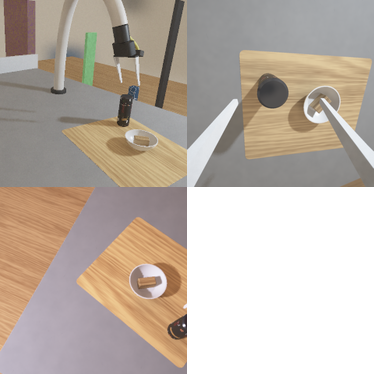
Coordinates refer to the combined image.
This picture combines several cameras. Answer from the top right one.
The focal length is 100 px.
**Question:** Not the pixel distance, the real one: how far is the can located at column 271, row 91 from the bowl located at column 313, row 96?
**Answer:** 20.3cm

**Question:** What's the distance to the block located at column 316, row 103 from the camera position?
**Answer:** 30.7cm

**Question:** Looking at this photo, what's the depth of the can located at column 271, row 91?
**Answer:** 16.4cm

